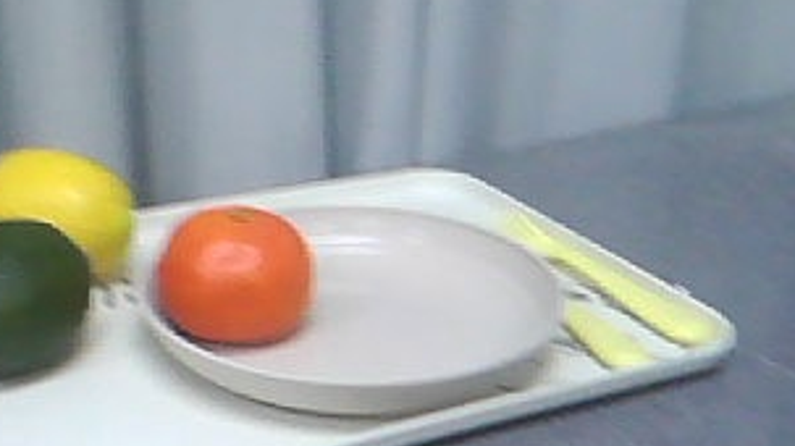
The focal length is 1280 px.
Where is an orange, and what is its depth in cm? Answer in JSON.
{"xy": [237, 268], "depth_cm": 55.9}
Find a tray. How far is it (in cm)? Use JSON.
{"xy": [114, 439], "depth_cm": 51.9}
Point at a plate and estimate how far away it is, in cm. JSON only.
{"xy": [434, 316], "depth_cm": 63.0}
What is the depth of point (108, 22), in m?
0.718
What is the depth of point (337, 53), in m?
0.809
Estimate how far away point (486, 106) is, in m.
0.881
